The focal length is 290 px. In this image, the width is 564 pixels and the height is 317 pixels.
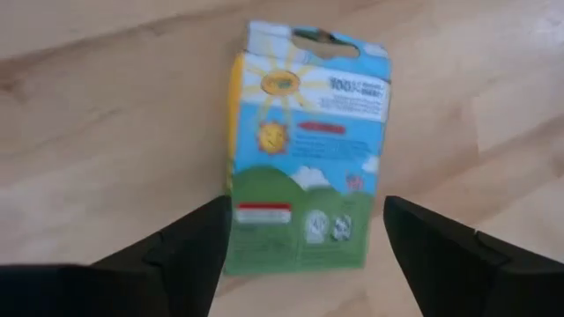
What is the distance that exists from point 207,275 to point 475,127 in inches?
7.63

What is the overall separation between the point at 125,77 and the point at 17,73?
38mm

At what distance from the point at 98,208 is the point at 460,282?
139 millimetres

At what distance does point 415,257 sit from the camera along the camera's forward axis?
0.282 feet

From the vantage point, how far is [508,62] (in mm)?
190

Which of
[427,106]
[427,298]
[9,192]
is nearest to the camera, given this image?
[427,298]

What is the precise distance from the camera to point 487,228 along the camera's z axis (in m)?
0.210

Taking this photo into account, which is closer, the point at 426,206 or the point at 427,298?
the point at 427,298

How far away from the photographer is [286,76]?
0.118 metres

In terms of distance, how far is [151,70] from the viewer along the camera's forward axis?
0.410ft

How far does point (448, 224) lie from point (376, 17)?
12.3 cm

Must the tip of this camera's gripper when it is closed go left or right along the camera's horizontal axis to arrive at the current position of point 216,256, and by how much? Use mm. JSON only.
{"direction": "left", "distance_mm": 31}

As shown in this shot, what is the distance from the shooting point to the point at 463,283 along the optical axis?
6.7 centimetres

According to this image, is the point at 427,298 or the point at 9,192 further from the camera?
the point at 9,192

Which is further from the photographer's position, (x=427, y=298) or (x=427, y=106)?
(x=427, y=106)

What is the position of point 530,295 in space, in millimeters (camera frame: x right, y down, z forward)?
(44, 24, 50)

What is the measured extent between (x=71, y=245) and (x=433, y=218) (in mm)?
147

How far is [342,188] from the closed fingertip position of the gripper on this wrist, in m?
0.030

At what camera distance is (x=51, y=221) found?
0.122m

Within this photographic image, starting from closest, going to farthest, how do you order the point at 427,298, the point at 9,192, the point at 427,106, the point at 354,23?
the point at 427,298 → the point at 9,192 → the point at 354,23 → the point at 427,106

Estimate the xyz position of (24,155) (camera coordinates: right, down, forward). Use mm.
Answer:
(-107, -2, 116)

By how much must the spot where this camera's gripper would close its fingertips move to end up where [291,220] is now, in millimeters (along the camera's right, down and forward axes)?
(-7, 8, 18)

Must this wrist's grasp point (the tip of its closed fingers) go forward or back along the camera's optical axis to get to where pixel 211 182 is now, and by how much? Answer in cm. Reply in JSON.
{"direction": "forward", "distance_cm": 3.2}

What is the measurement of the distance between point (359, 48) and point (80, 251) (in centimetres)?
15.5

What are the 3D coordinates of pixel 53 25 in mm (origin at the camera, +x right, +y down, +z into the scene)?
(-91, -54, 112)

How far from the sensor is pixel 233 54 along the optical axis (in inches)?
5.30

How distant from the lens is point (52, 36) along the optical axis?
0.368 ft
